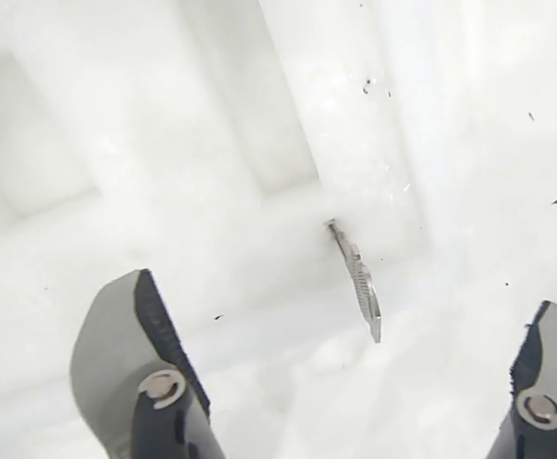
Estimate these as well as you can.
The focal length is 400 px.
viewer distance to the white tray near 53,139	14 cm
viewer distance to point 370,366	22 cm
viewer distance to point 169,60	13 cm
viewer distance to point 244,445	25 cm
